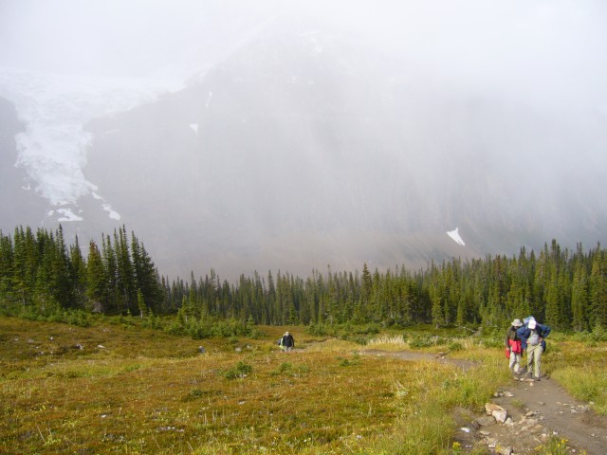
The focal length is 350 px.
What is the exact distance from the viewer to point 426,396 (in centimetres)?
1359

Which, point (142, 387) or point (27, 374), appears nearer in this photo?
point (142, 387)

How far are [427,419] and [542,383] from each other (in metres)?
9.30

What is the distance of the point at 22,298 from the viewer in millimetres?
68625

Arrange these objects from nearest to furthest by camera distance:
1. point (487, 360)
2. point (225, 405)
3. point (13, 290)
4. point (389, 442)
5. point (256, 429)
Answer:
point (389, 442) < point (256, 429) < point (225, 405) < point (487, 360) < point (13, 290)

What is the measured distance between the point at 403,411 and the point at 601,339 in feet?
105

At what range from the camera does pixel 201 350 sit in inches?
1526

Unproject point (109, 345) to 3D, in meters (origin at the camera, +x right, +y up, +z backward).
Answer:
(-21.00, -12.79, -37.69)

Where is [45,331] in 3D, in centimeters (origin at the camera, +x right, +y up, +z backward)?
(-2968, -1193, -3997)

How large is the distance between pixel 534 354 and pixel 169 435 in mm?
16762

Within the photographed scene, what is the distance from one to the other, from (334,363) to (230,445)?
1498 cm

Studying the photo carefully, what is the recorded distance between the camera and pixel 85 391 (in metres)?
16.6

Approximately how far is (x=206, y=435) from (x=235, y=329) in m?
46.1

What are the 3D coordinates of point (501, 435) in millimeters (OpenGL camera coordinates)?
(5961, -6276, -10492)

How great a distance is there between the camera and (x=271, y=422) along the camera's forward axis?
1152 centimetres

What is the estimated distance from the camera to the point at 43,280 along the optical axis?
227 ft

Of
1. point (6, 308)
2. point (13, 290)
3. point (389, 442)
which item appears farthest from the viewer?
point (13, 290)

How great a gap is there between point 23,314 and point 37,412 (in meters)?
46.2

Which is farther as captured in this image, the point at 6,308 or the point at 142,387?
the point at 6,308

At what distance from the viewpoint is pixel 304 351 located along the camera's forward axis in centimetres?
3528

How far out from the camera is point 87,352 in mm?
34562

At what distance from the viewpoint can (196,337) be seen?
48156mm

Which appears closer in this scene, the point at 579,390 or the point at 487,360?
the point at 579,390
